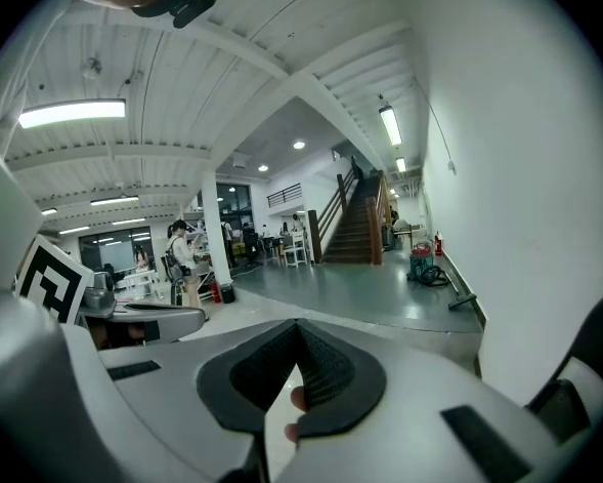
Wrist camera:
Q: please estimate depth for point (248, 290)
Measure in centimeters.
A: About 240.6 cm from the camera.
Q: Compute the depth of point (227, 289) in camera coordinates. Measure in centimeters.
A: Roughly 266.9 cm from the viewpoint.
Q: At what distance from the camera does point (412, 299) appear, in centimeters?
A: Roughly 132.7 cm.
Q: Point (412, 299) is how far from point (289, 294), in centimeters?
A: Somewhere around 149.3 cm.
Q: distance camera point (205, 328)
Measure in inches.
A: Around 70.5 in.
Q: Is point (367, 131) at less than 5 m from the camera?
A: Yes
